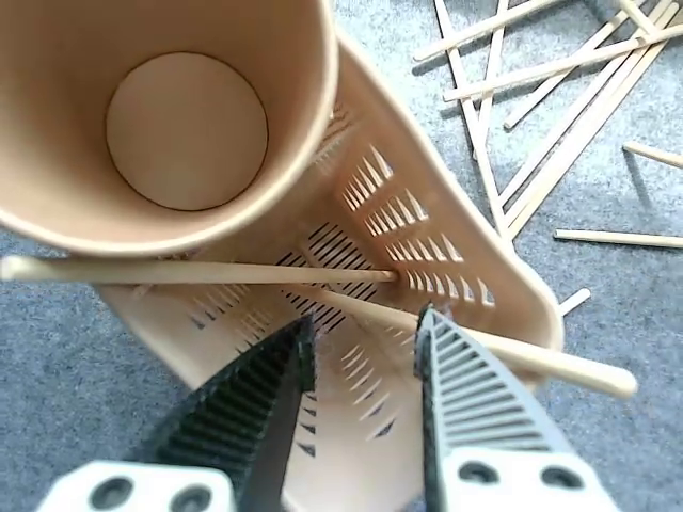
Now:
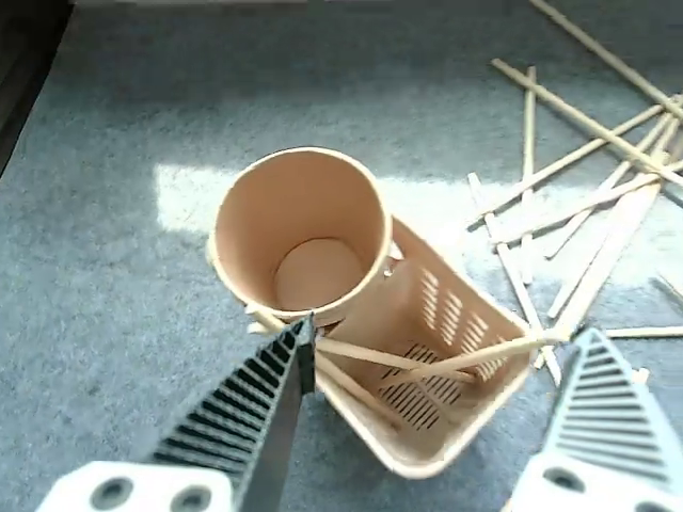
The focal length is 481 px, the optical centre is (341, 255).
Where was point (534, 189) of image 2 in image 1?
[506, 30]
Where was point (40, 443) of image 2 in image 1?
out of view
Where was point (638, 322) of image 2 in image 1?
[597, 225]
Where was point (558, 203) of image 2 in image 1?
[532, 54]
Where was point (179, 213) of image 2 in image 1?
out of view
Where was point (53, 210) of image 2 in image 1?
out of view
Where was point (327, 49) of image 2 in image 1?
out of view
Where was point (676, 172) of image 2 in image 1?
[679, 37]
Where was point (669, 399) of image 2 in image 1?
[610, 317]
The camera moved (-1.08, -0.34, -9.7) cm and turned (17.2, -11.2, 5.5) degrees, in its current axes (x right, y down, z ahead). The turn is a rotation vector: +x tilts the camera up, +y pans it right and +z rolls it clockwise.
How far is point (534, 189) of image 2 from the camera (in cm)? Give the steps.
Same point in image 1: (506, 30)
Lens distortion: small
Corrected for the turn = (506, 30) rotated by (-17.2, 11.2, -5.5) degrees = (582, 159)
Parallax in x = 582 - 534 = 48 px
Pixels from centre = 582 - 341 = 241 px
Depth = (focal length · move right - pixels from centre · move ahead) / parallax = (481 · (-1.08) - 241 · (-9.7)) / 48 = (-519.48 - (-2337.7)) / 48 = 1818.22 / 48 = 37.9 cm
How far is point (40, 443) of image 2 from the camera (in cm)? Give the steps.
Same point in image 1: out of view, so can't triangulate
Depth by eye ≈ 37.2 cm
